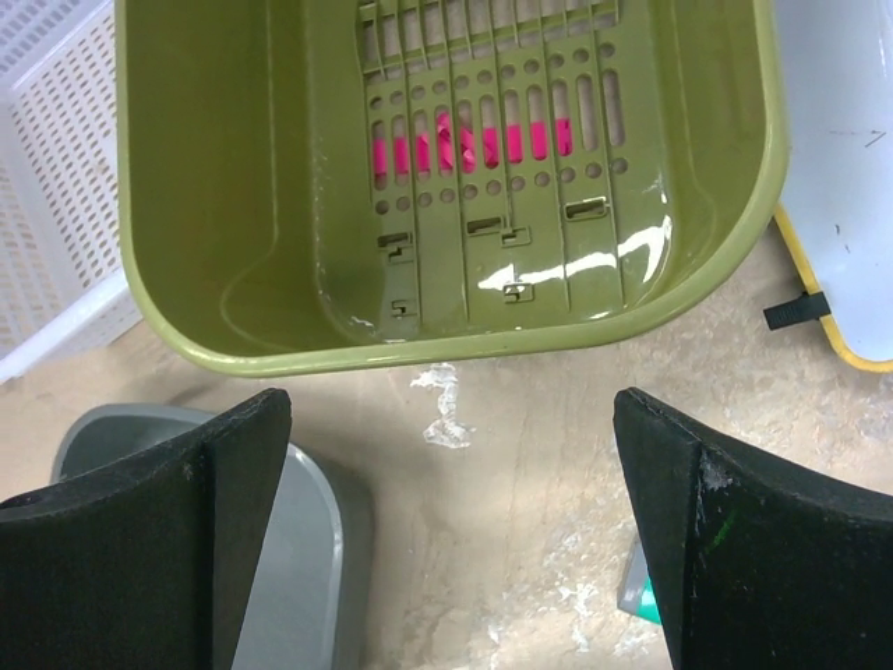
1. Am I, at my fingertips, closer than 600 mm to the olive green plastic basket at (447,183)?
yes
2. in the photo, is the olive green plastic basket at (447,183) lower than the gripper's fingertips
no
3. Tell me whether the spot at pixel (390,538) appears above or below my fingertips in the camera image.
below
